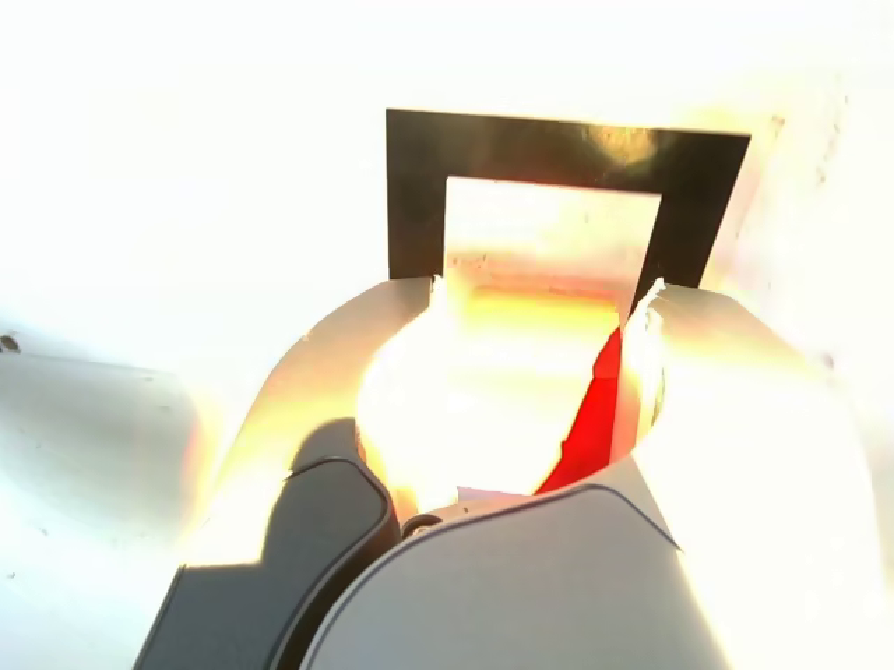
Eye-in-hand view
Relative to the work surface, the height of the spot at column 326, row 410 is 9.6 cm.
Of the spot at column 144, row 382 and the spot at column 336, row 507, the spot at column 144, row 382 is lower.
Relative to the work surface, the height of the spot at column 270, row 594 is 12.5 cm.
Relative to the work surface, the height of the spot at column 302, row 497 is 11.2 cm.
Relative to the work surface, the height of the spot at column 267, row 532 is 11.7 cm.
